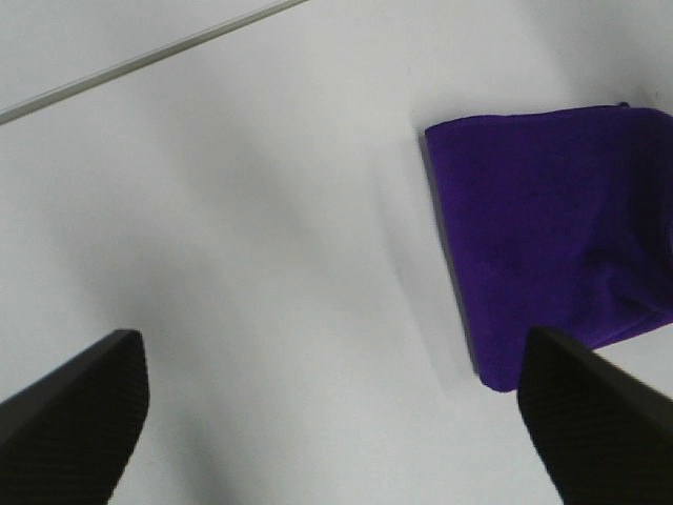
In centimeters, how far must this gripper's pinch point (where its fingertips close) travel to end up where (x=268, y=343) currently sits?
17.0

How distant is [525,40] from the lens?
338 millimetres

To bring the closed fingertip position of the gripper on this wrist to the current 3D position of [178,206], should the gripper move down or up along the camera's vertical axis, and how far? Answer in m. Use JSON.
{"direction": "up", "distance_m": 0.044}

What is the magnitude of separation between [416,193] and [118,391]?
0.23m

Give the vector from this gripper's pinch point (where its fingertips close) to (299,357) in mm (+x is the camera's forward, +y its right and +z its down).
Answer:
(165, -19, 39)

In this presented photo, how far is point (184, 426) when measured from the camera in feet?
0.89

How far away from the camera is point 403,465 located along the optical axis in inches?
11.37

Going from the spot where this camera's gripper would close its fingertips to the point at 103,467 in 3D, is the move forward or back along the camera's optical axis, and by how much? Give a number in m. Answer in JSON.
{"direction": "back", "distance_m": 0.021}

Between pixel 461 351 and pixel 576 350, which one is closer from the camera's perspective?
pixel 576 350

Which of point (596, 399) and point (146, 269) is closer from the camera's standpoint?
point (596, 399)

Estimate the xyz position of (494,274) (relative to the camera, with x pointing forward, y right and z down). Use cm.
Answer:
(30.7, 9.5, 2.6)

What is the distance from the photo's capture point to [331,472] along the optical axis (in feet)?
0.92

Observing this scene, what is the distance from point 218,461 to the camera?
272 millimetres

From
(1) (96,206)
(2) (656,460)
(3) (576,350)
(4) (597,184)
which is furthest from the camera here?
(4) (597,184)

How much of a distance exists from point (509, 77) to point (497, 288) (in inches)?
5.31

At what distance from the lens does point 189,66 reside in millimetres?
295

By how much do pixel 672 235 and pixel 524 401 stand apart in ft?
0.84

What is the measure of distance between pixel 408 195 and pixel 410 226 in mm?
19

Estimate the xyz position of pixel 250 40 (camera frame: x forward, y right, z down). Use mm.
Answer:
(303, -49, -110)

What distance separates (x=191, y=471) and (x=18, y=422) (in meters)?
0.21

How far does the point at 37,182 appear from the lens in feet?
0.89

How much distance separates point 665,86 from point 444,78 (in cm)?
15.8

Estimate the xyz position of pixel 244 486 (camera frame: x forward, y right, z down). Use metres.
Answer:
(0.273, -0.047, 0.134)

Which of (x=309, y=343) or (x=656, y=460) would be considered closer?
(x=656, y=460)

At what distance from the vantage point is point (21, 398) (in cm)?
8.7

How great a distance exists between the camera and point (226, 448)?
273mm

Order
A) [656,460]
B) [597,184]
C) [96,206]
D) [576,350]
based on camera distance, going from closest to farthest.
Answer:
1. [656,460]
2. [576,350]
3. [96,206]
4. [597,184]
